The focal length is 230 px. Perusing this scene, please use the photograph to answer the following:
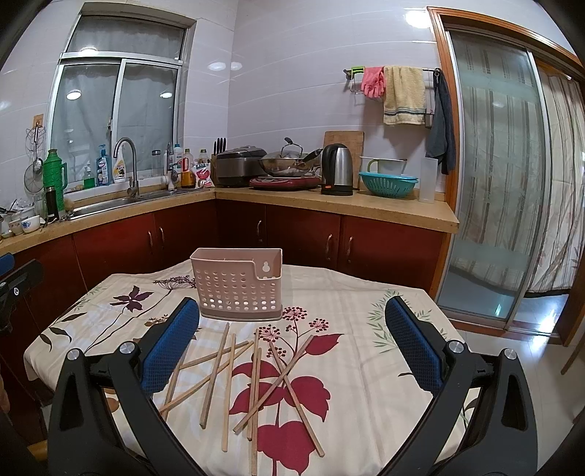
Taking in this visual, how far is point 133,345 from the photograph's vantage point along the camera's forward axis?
63mm

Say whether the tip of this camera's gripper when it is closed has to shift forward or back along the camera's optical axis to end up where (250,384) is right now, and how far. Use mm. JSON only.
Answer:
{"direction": "forward", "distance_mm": 173}

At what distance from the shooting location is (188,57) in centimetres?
126.4

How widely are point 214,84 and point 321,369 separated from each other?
206.9cm

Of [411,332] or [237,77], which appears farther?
[237,77]

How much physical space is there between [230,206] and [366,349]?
0.97 metres

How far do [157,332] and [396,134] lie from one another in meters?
1.34

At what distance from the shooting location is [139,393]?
0.04 metres

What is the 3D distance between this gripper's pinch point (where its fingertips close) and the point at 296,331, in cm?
34.6

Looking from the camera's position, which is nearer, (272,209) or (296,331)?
(296,331)

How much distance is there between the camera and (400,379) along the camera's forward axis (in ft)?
0.97

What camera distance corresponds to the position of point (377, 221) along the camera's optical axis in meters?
0.73

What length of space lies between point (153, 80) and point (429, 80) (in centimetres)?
194.3

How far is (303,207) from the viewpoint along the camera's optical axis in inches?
34.44

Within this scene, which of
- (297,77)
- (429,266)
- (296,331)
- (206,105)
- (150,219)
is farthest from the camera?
(206,105)

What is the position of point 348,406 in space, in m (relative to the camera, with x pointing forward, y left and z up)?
(0.260, -0.084, -0.255)

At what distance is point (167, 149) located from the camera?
1324mm

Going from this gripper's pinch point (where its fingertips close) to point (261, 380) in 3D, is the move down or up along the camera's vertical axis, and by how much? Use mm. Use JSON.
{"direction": "down", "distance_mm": 200}

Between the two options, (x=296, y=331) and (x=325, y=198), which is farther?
(x=325, y=198)

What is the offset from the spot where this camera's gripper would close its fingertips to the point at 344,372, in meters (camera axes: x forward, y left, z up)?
(0.200, -0.088, -0.196)

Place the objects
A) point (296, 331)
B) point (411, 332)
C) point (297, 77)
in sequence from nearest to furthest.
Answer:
point (411, 332), point (296, 331), point (297, 77)

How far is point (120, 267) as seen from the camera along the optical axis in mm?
766

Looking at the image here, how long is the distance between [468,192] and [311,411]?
58.76 inches

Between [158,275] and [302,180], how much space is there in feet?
2.63

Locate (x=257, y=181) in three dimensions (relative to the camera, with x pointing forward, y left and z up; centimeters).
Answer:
(114.4, 18.7, 28.4)

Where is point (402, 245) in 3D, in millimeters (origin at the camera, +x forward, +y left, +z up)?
(708, -373, -31)

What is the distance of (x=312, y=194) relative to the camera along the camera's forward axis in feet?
3.30
